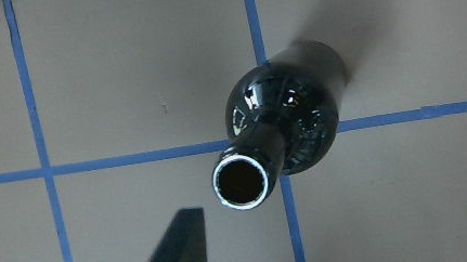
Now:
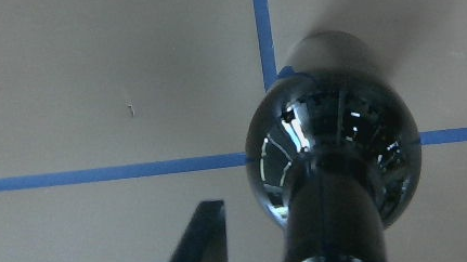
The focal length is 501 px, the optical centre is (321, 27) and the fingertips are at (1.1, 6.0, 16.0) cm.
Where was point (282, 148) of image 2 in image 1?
[242, 112]
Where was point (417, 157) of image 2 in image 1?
[332, 120]
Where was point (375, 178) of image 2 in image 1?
[295, 130]
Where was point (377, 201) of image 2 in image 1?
[292, 141]
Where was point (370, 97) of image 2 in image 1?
[304, 81]
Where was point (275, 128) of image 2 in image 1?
[240, 101]
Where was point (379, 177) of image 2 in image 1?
[299, 129]
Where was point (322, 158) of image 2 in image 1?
[263, 114]
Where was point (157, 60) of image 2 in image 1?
[182, 70]
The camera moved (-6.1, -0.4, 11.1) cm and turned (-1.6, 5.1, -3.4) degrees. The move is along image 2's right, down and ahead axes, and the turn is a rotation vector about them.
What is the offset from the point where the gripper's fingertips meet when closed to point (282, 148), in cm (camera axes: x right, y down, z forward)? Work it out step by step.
In image 1: (242, 112)
Lens distortion: small
With the camera's turn undone = (242, 112) rotated by (1.6, -5.1, 3.4) degrees = (191, 93)
Shift in x = 191 - 282 = -91 px
Pixels from centre = 191 - 321 = -130 px
Depth = (focal length * move right - pixels from centre * move ahead) / shift = (501 * (-6.1) - (-130) * 11.1) / (-91) = (-3056.1 - (-1443)) / (-91) = -1613.1 / (-91) = 17.7 cm
Right of the camera = (x - centre x) * depth / focal length = (282 - 321) * 17.7 / 501 = -1.4 cm
Down from the camera = (y - centre y) * depth / focal length = (148 - 27) * 17.7 / 501 = 4.3 cm
Offset = (right, down, depth) - fingertips = (-1.4, 4.3, 17.7) - (1.1, 6.0, 16.0) = (-2.5, -1.7, 1.7) cm
Is that point where the fingertips would close? no
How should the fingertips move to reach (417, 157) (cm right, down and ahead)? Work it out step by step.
In image 1: (332, 120)
Lens distortion: small
With the camera's turn undone = (332, 120) rotated by (1.6, -5.1, 3.4) degrees = (282, 105)
Shift in x = 282 - 417 = -135 px
Pixels from centre = 282 - 321 = -39 px
Depth = (focal length * move right - pixels from centre * move ahead) / shift = (501 * (-6.1) - (-39) * 11.1) / (-135) = (-3056.1 - (-432.9)) / (-135) = -2623.2 / (-135) = 19.4 cm
Right of the camera = (x - centre x) * depth / focal length = (417 - 321) * 19.4 / 501 = 3.7 cm
Down from the camera = (y - centre y) * depth / focal length = (157 - 27) * 19.4 / 501 = 5.0 cm
Offset = (right, down, depth) - fingertips = (3.7, 5.0, 19.4) - (1.1, 6.0, 16.0) = (2.6, -1.0, 3.4) cm
Is that point where the fingertips would close? no
